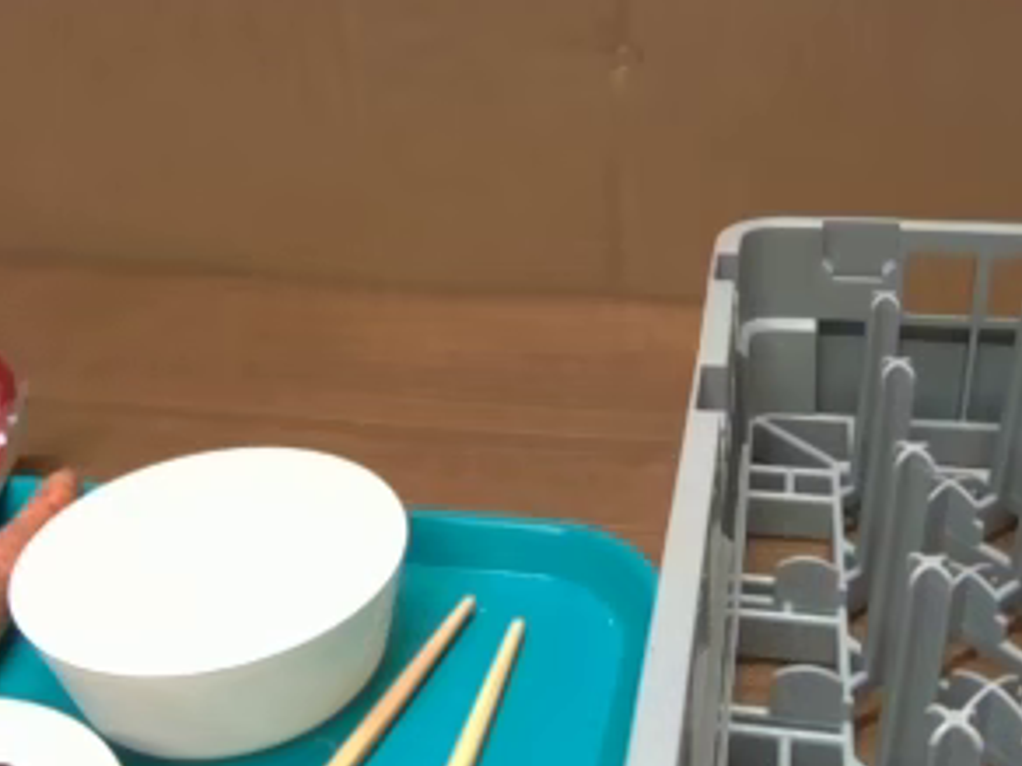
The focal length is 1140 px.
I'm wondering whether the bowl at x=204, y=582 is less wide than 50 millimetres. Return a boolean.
False
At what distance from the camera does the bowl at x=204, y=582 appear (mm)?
386 millimetres
